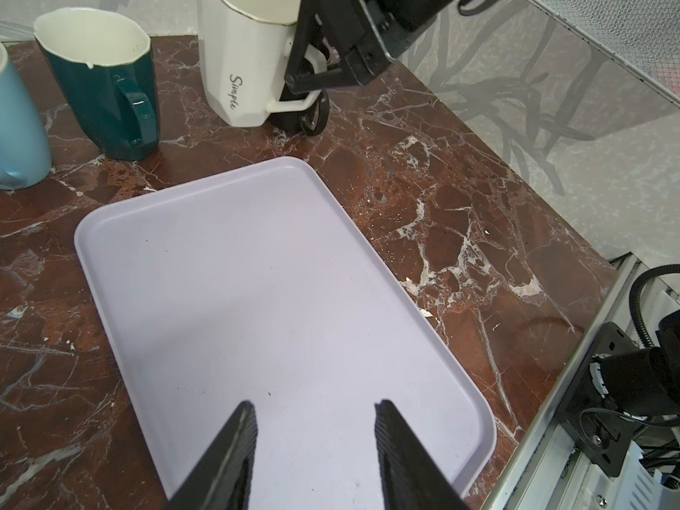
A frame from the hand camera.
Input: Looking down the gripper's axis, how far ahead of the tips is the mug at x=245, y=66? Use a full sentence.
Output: Ignoring sideways offset, the mug at x=245, y=66 is ahead of the fingertips along the gripper's axis by 24.1 cm.
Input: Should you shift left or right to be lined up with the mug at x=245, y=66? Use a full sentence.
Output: To line up with the mug at x=245, y=66, the gripper must shift left.
